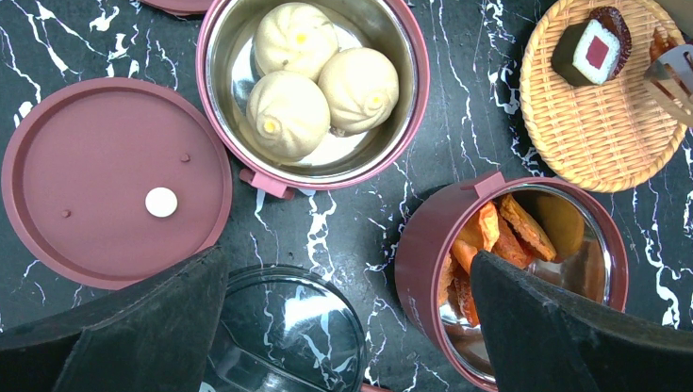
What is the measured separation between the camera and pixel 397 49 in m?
0.281

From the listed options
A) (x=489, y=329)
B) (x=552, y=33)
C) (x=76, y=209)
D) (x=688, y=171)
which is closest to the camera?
(x=489, y=329)

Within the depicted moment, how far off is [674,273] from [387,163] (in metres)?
0.351

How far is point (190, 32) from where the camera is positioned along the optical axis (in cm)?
29.6

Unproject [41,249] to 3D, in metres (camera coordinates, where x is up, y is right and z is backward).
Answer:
(-0.036, -0.203, -0.271)

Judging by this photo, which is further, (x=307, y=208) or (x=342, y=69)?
(x=307, y=208)

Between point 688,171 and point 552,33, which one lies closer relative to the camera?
point 552,33

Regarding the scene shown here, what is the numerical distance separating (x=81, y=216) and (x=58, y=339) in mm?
258

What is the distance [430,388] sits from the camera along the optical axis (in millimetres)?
350

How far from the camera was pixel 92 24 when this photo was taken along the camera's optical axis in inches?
11.13

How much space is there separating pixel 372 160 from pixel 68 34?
224mm

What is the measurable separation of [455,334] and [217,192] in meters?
0.222

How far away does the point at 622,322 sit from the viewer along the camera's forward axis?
8.0 centimetres

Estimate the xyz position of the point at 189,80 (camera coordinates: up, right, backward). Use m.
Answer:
(0.083, -0.113, -0.297)

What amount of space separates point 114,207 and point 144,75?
0.095m

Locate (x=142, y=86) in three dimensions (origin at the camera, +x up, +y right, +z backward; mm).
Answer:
(74, -138, -280)

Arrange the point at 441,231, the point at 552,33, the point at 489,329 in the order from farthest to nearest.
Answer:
1. the point at 552,33
2. the point at 441,231
3. the point at 489,329

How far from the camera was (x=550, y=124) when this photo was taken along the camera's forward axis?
0.346m

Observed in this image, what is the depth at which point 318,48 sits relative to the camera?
0.274m

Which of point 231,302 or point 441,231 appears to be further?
point 231,302

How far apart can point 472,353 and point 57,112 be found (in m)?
0.335

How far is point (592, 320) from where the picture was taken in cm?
7.9

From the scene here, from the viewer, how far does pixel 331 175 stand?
0.263m
